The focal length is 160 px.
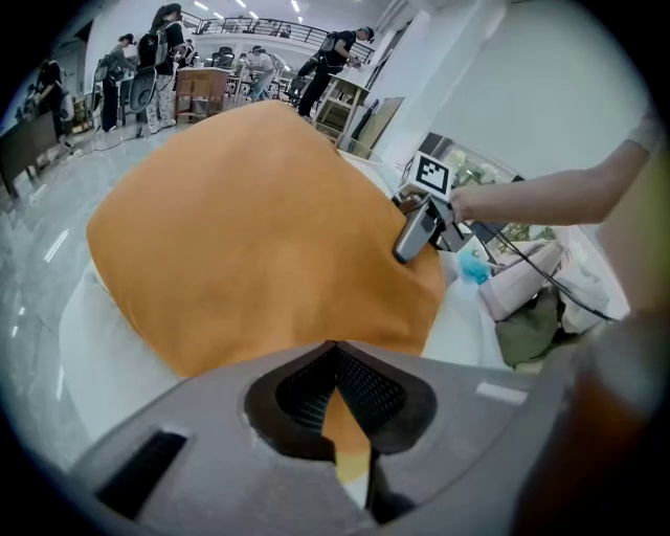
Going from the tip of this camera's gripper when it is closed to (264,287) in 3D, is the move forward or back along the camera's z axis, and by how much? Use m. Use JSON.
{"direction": "forward", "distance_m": 0.023}

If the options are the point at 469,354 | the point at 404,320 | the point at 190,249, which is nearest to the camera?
the point at 190,249

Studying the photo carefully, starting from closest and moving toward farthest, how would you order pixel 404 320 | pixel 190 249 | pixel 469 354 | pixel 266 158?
1. pixel 190 249
2. pixel 266 158
3. pixel 404 320
4. pixel 469 354

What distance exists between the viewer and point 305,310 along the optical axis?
13.9cm

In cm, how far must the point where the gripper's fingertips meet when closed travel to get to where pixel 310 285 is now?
5.8

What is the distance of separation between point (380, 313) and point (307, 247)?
0.364ft

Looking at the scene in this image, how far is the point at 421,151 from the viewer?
1075mm

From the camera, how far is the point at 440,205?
0.194 m

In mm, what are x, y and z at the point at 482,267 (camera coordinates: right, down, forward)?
(459, 8, 390)

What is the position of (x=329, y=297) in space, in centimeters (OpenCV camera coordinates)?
(-0.6, 3.2, 15.1)

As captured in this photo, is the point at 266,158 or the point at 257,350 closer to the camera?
the point at 257,350

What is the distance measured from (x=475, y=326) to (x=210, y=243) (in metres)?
0.545

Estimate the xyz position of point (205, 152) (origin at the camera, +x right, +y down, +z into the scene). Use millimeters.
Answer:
(-135, -118, 116)

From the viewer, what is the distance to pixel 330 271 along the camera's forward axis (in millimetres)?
156

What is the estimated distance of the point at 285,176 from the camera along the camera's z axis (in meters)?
0.150

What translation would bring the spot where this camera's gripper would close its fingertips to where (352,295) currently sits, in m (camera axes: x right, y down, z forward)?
(0.010, -0.021, 0.054)

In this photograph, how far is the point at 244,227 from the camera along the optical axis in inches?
5.13

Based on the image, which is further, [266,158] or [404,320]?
[404,320]

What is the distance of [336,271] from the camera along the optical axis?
159 millimetres

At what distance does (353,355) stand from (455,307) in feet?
1.328

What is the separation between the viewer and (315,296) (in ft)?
0.476

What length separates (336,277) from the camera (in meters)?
0.157

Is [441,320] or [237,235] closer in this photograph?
[237,235]

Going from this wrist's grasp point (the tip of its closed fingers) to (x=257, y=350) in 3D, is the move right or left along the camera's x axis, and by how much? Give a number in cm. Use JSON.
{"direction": "left", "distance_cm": 7.5}

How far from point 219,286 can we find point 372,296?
0.502 ft

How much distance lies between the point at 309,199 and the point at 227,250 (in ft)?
0.311

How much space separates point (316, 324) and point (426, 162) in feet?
0.881
